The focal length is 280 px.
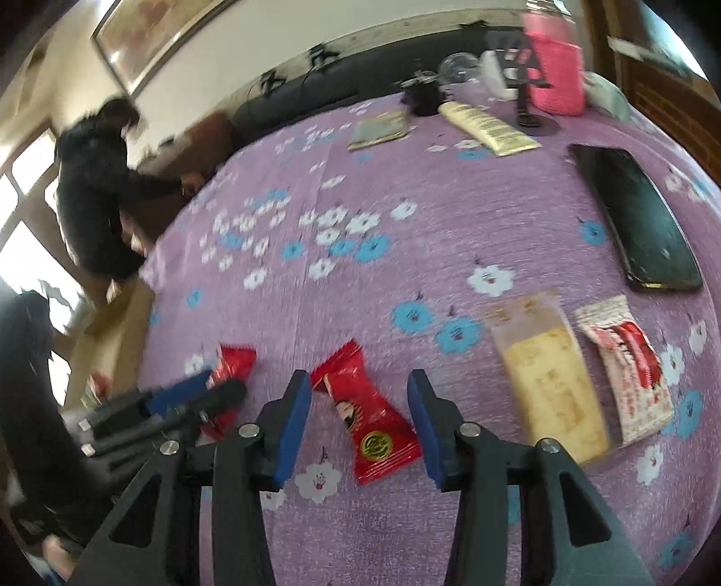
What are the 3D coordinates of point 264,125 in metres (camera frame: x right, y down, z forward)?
(-0.534, -0.999, 1.243)

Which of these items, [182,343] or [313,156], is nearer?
[182,343]

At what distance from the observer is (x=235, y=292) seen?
9.12 inches

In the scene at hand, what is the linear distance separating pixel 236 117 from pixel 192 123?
597 mm

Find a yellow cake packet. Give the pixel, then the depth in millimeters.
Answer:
[549,382], 96 millimeters

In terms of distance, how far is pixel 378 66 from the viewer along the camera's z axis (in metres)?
0.930

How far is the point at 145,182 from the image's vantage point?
83.2 centimetres

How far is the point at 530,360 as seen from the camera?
10.7 centimetres

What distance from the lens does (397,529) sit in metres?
0.092

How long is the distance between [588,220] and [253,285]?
0.888 ft

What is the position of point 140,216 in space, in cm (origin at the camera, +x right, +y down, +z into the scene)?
(-104.6, -42.1, 96.6)

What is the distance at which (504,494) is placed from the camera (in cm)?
4.7

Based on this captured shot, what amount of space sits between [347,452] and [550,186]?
23.3cm

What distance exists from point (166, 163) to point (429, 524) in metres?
1.633

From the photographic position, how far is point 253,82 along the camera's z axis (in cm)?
119.5

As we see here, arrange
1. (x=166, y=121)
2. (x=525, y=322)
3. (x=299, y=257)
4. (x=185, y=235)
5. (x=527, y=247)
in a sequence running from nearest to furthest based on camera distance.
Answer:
(x=525, y=322) < (x=527, y=247) < (x=299, y=257) < (x=185, y=235) < (x=166, y=121)

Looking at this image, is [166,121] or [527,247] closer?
[527,247]

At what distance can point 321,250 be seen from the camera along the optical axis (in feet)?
0.711

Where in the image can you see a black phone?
(635,216)
